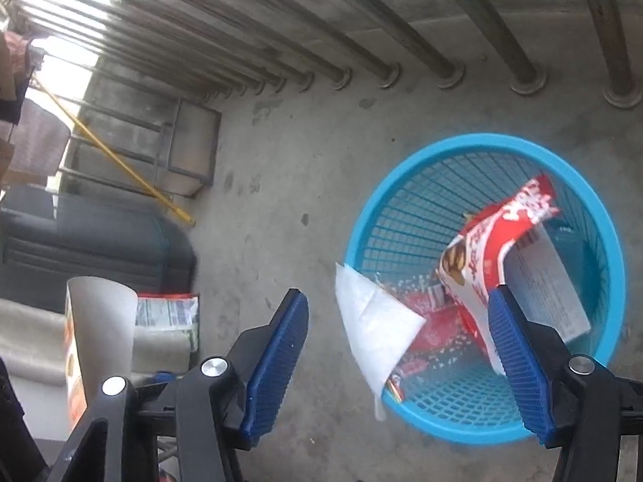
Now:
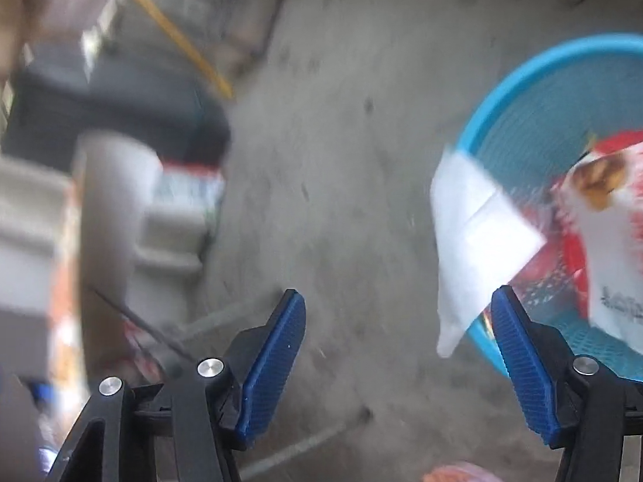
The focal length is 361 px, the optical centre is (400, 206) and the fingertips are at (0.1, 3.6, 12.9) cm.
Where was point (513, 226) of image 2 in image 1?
[399, 312]
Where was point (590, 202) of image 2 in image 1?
[454, 280]
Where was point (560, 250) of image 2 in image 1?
[456, 318]
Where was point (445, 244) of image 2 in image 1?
[351, 338]
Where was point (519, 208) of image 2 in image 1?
[405, 296]
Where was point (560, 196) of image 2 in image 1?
[441, 276]
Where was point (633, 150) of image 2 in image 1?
[471, 233]
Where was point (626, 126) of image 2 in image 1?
[494, 203]
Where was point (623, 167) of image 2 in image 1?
[464, 250]
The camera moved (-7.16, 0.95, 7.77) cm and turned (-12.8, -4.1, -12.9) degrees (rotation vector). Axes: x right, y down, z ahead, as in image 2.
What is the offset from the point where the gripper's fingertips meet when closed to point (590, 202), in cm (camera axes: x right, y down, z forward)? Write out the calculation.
Same point in image 1: (454, 280)
Lens distortion: too large to triangulate
Depth by eye ≈ 22.7 cm
Right of the camera ≈ 13.2 cm
Down from the camera ≈ -0.3 cm
Offset = (right, down, depth) − fingertips = (13.2, -0.3, 22.7) − (0.1, 3.6, 12.9) = (13.1, -3.9, 9.8) cm
If I closed now, would that point be between the fingertips? no
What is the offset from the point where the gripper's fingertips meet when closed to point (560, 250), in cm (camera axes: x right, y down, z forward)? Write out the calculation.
Same point in image 1: (456, 318)
Lens distortion: too large to triangulate
Depth by eye ≈ 28.5 cm
Right of the camera ≈ 13.6 cm
Down from the camera ≈ 3.7 cm
Offset = (right, down, depth) − fingertips = (13.6, 3.7, 28.5) − (0.1, 3.6, 12.9) = (13.5, 0.1, 15.6) cm
If I closed now, would that point be between the fingertips? no
